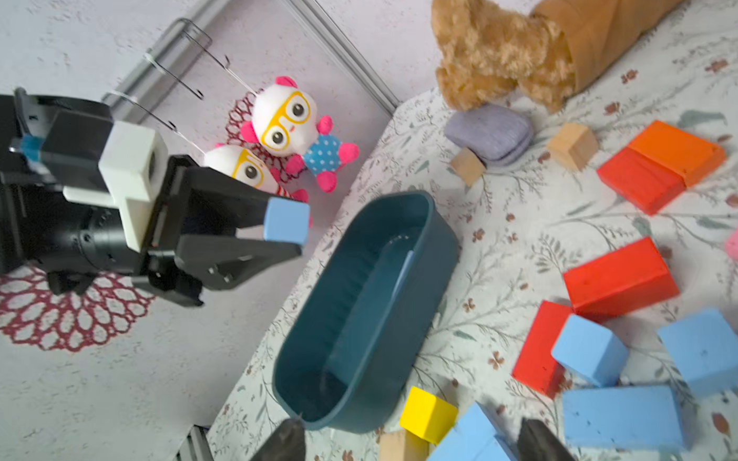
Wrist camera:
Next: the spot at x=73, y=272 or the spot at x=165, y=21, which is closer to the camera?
spot at x=73, y=272
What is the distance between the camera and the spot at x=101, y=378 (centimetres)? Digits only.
60.9
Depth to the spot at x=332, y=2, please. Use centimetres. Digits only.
71.9
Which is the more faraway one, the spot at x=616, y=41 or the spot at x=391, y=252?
spot at x=391, y=252
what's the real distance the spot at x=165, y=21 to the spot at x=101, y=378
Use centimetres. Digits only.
55.1
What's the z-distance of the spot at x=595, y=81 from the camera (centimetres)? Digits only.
36.5
